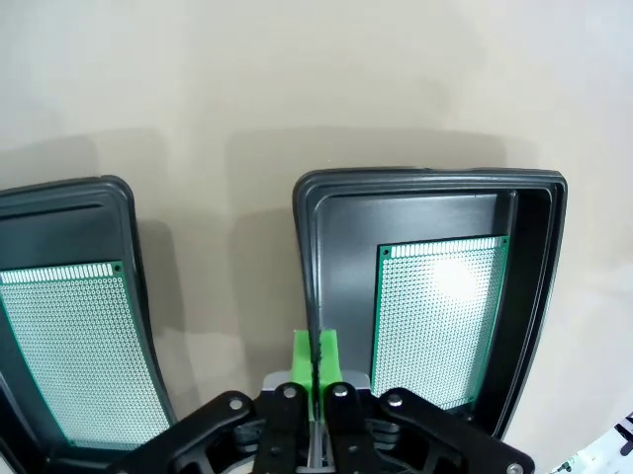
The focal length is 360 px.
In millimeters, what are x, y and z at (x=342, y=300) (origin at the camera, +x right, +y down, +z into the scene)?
(12, 26, 159)

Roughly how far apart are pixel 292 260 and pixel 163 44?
108mm

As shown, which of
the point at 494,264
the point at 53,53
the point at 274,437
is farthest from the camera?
the point at 494,264

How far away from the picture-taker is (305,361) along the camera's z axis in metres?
0.12

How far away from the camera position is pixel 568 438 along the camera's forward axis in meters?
0.31

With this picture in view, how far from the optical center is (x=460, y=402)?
20.1cm

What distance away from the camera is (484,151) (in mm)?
165

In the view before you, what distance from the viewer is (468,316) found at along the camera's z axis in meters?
0.18

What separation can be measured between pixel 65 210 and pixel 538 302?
0.23m

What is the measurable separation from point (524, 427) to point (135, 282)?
13.09 inches

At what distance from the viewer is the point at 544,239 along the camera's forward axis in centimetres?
15.7

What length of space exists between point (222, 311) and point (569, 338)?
0.872 feet

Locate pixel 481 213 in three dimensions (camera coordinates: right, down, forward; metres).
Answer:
(0.081, -0.014, 0.163)

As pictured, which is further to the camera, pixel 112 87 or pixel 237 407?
pixel 112 87

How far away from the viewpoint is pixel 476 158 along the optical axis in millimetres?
165

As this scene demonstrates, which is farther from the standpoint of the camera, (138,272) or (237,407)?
(138,272)

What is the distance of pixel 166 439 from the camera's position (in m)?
0.08

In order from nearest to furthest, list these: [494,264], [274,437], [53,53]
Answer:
[274,437]
[53,53]
[494,264]

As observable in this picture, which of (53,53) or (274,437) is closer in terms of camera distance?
(274,437)

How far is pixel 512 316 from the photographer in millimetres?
182

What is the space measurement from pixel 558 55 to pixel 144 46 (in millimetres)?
222

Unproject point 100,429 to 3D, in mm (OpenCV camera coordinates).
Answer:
(-126, 109, 161)

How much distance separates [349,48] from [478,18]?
0.248ft
